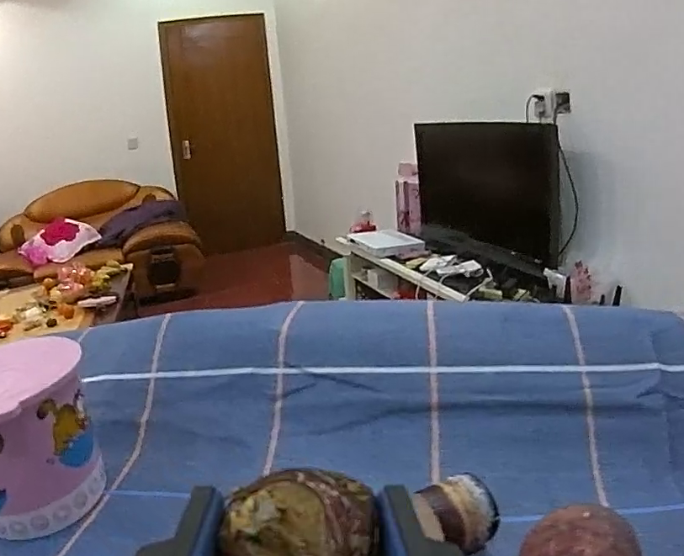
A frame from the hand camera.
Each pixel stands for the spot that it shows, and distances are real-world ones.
**Question:** How far is point (x=93, y=231) located from point (x=486, y=171)?
**Answer:** 2.58 metres

**Question:** Please report the distance between the lens and point (x=153, y=68).
**Answer:** 3.84 metres

**Question:** Is it the case that point (x=415, y=207) lies farther from the camera than point (x=93, y=231)?
**Answer:** no

**Question:** in the picture how much farther away point (x=431, y=169) is than point (x=486, y=171)
**Answer:** 0.32 metres

**Question:** In this picture, how far from the camera is point (x=269, y=402)?
**Answer:** 0.30 metres

